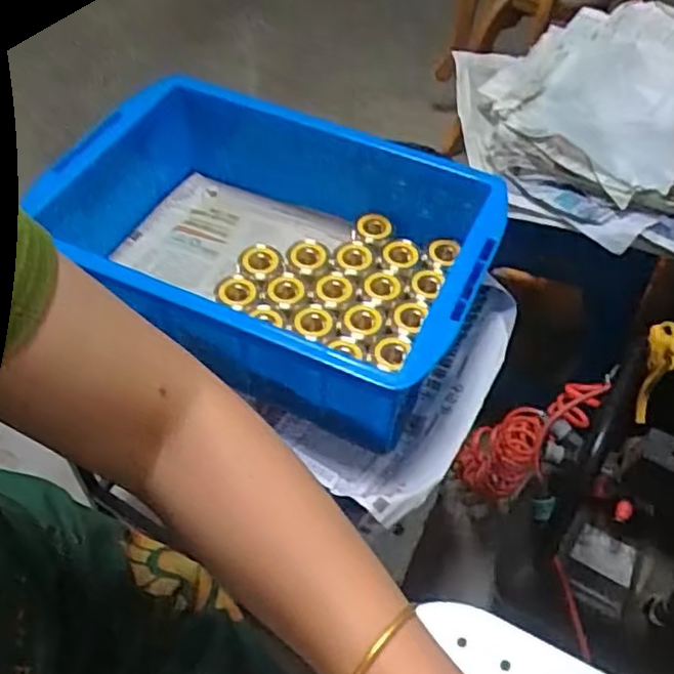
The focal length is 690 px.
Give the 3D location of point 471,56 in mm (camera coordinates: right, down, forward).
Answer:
(182, -379, 928)

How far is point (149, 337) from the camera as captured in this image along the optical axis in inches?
13.32

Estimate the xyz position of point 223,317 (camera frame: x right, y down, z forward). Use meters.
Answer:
(-0.079, -0.014, 0.478)

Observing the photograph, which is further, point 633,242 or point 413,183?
point 633,242

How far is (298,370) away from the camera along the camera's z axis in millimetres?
495

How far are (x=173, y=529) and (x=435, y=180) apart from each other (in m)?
0.403

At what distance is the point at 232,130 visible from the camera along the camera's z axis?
64.6 centimetres

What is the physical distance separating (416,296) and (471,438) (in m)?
0.574

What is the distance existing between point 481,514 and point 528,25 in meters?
1.028

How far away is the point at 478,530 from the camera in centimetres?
117.6

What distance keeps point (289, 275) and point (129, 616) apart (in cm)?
29.5

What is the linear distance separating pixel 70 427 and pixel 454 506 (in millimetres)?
978

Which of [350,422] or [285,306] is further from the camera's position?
[285,306]

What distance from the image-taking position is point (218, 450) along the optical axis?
330 millimetres

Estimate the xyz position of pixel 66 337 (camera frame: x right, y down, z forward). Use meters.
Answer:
(-0.122, 0.000, 0.310)

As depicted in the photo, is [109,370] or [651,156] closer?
[109,370]

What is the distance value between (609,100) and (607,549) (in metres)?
0.578

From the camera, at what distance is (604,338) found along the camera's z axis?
1137mm

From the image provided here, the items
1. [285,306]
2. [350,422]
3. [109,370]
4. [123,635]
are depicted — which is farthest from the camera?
[285,306]

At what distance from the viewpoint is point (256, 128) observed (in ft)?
2.085

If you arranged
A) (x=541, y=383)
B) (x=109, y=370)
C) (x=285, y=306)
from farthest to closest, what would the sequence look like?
(x=541, y=383), (x=285, y=306), (x=109, y=370)

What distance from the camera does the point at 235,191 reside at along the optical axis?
2.230 feet

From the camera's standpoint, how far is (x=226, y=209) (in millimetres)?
669
